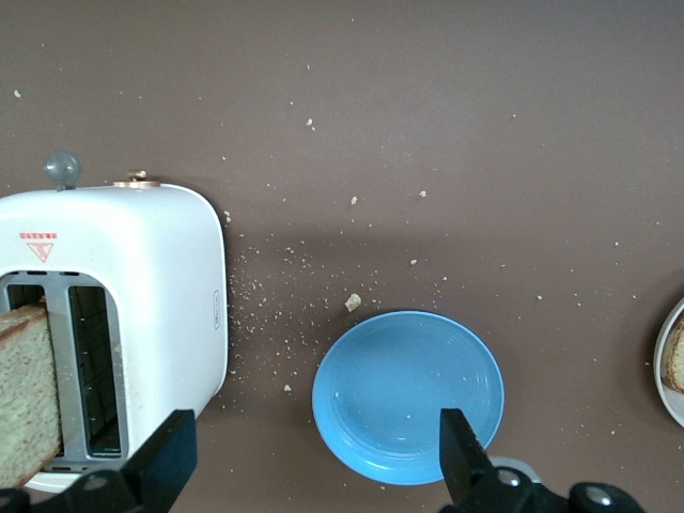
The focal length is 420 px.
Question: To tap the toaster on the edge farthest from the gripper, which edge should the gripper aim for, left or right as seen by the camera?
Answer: left

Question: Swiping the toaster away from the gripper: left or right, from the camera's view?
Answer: left

